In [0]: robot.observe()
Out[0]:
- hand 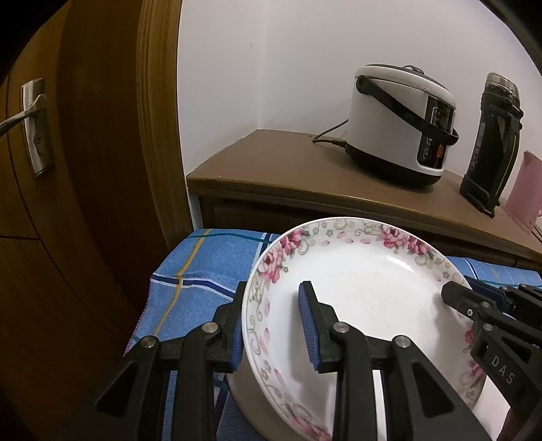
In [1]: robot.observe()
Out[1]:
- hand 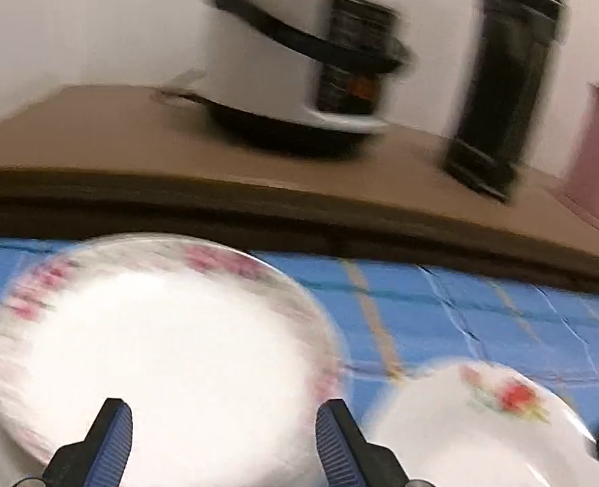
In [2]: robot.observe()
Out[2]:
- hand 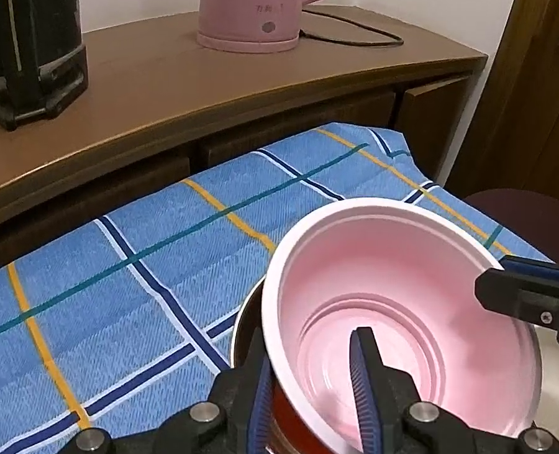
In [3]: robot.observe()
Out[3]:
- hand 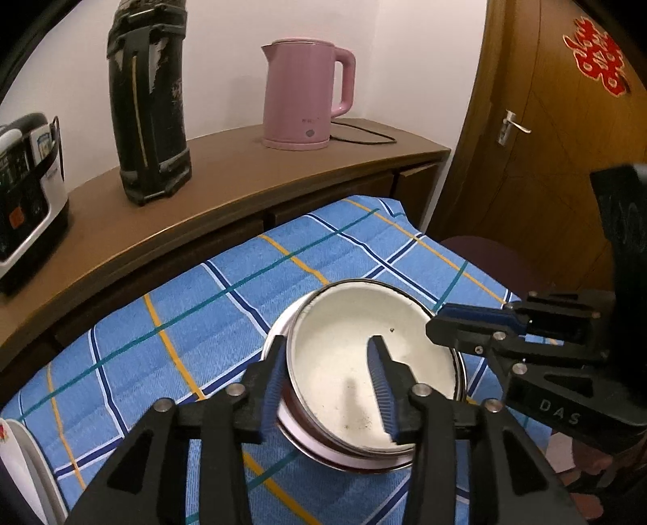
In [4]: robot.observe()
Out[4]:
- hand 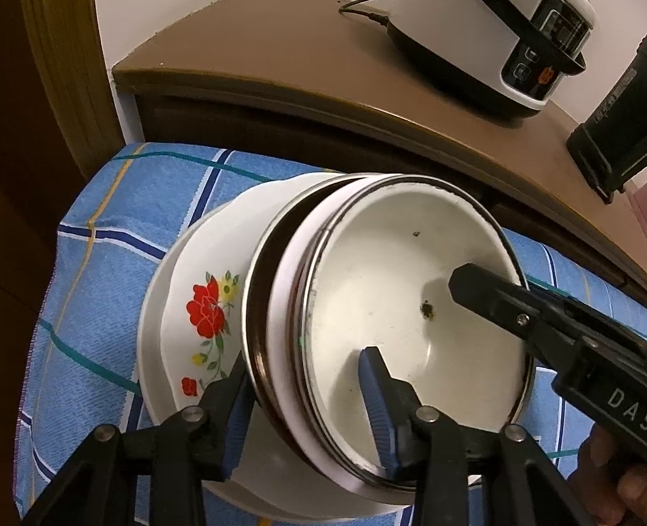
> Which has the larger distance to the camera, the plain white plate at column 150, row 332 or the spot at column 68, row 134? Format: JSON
{"value": "spot at column 68, row 134"}
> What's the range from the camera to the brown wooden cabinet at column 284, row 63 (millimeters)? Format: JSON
{"value_mm": 218}
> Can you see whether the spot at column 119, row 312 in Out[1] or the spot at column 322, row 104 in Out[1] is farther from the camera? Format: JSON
{"value": "spot at column 322, row 104 in Out[1]"}
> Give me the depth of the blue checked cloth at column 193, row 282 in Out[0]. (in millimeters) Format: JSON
{"value_mm": 185}
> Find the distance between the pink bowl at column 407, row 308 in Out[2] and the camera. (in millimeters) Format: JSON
{"value_mm": 172}
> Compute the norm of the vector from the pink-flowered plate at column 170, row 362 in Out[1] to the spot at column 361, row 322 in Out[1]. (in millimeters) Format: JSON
{"value_mm": 131}
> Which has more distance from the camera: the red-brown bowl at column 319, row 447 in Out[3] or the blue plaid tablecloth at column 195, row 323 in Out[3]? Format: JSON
{"value": "blue plaid tablecloth"}
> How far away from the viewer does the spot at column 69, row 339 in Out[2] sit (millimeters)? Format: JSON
{"value_mm": 189}
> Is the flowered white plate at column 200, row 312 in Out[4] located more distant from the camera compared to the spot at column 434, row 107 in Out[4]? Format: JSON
{"value": false}
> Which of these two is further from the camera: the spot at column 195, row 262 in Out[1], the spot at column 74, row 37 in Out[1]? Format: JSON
{"value": "spot at column 74, row 37 in Out[1]"}
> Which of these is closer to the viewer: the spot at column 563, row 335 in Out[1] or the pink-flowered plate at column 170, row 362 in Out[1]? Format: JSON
{"value": "pink-flowered plate at column 170, row 362 in Out[1]"}
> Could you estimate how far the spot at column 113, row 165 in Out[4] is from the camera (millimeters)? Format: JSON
{"value_mm": 198}
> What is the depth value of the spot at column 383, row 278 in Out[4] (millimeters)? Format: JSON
{"value_mm": 137}
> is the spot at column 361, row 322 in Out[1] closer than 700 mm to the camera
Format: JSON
{"value": true}
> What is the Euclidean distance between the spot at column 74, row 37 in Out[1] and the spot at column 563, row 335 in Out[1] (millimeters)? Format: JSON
{"value_mm": 759}
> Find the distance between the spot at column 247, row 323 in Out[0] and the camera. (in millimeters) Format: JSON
{"value_mm": 84}
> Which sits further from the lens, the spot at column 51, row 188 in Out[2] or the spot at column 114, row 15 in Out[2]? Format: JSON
{"value": "spot at column 114, row 15 in Out[2]"}
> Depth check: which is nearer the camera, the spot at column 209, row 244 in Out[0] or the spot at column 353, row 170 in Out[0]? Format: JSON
{"value": "spot at column 209, row 244 in Out[0]"}
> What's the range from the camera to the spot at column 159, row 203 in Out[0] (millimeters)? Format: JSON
{"value_mm": 214}
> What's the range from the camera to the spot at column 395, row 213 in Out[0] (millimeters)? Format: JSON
{"value_mm": 242}
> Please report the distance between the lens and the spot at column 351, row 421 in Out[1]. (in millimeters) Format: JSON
{"value_mm": 100}
